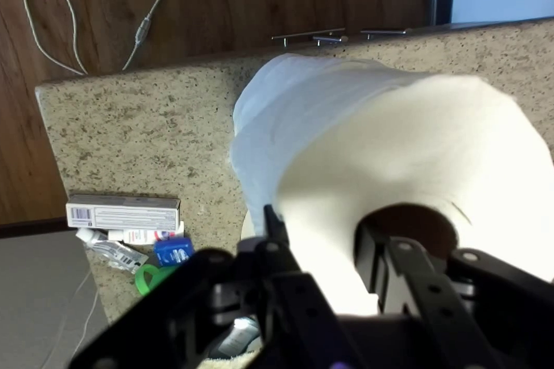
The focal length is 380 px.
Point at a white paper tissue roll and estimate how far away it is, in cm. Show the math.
Position in the image: (439, 147)
Endpoints: (283, 217), (553, 167)
Size in the image = √((553 − 283)² + (217 − 167)²) = 275 px
Real size ≈ 10.4 cm
Depth = focal length × real size ÷ size in the image = 380 × 10.4 ÷ 275 = 14.4 cm
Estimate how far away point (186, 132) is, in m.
0.487
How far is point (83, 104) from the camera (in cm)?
47.2
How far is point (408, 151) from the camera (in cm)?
14.7
